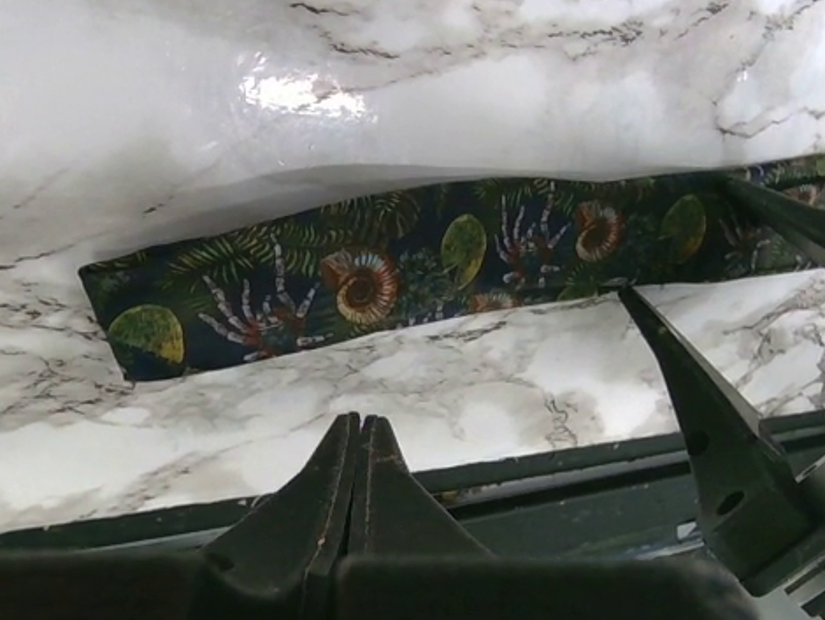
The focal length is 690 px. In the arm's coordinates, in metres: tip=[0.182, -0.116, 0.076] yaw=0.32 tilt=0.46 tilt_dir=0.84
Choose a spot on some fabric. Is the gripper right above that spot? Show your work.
Fabric: at (329, 274)
Where the gripper would land: (289, 303)
Gap right in the picture ≈ 0.012 m
Gap up in the picture ≈ 0.005 m
Picture right, in the arm's axes = (cos(yaw), sin(yaw)) = (cos(0.32), sin(0.32)) = (0.949, 0.315)
Picture up, in the arm's axes = (-sin(yaw), cos(yaw)) = (-0.315, 0.949)
Move = gap right · picture right + gap up · picture up = 0.012 · (0.949, 0.315) + 0.005 · (-0.315, 0.949) = (0.010, 0.009) m
Target = tip + move = (0.182, -0.116) + (0.010, 0.009) = (0.192, -0.107) m
Distance to move = √(0.010² + 0.009²) = 0.013 m
Lined up (within 0.02 m)? 0.013 < 0.02, so yes
